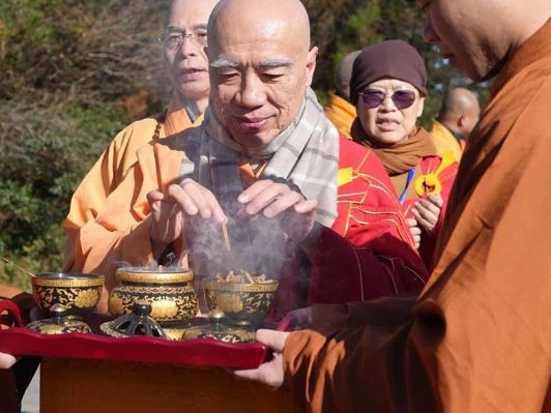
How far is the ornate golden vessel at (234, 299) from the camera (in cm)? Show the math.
Endpoints: (199, 289), (277, 289)
Real size ~ 19.9 cm
Size in pixels = 277 - 199 = 78 px
Focal length ~ 1130 px
Depth = focal length * real size / size in pixels = 1130 * 19.9 / 78 = 288.3 cm
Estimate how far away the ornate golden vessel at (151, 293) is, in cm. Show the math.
Endpoints: (108, 300), (198, 300)
Real size ~ 23.2 cm
Size in pixels = 198 - 108 = 90 px
Depth = focal length * real size / size in pixels = 1130 * 23.2 / 90 = 291.3 cm
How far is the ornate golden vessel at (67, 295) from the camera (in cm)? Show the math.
Endpoints: (31, 290), (102, 292)
Real size ~ 18.6 cm
Size in pixels = sqrt((102 - 31)**2 + (292 - 290)**2) = 71 px
Depth = focal length * real size / size in pixels = 1130 * 18.6 / 71 = 296.0 cm
